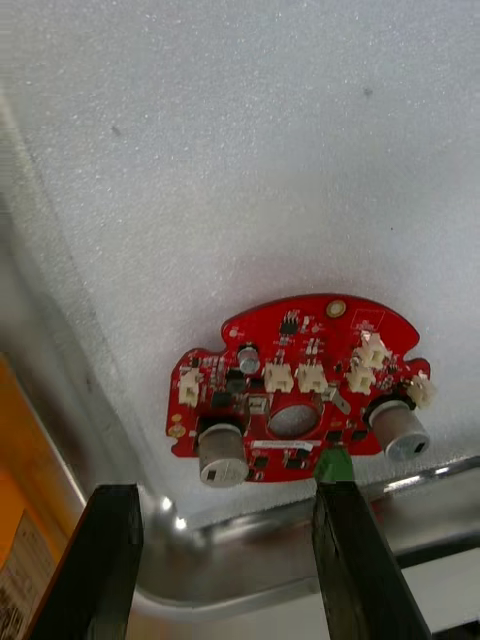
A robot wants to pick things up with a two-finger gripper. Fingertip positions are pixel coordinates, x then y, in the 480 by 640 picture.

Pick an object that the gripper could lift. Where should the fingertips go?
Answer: [[191, 464], [312, 251]]

